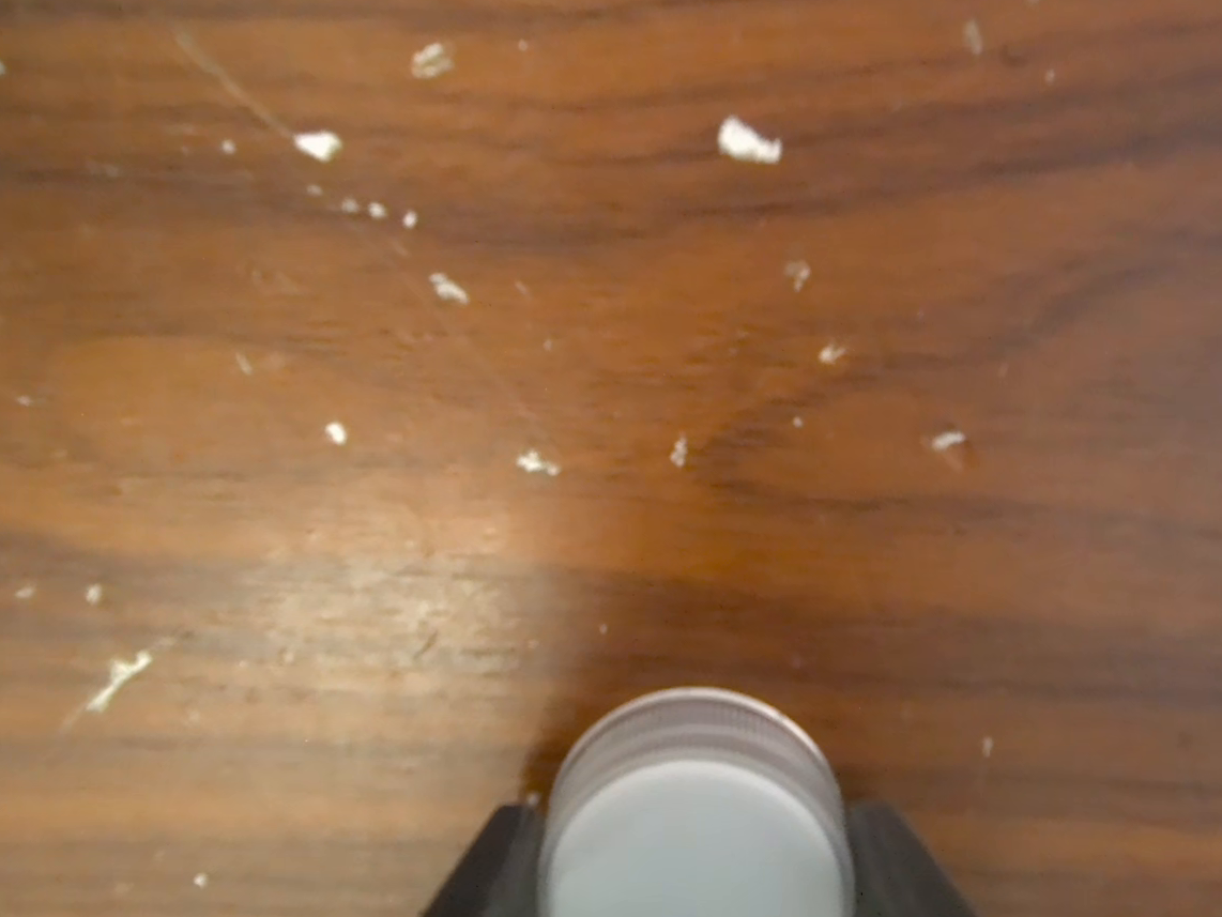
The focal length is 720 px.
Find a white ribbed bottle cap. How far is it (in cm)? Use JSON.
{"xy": [696, 850], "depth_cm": 8.2}
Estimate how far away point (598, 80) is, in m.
0.087
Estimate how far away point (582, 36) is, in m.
0.086
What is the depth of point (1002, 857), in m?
0.101
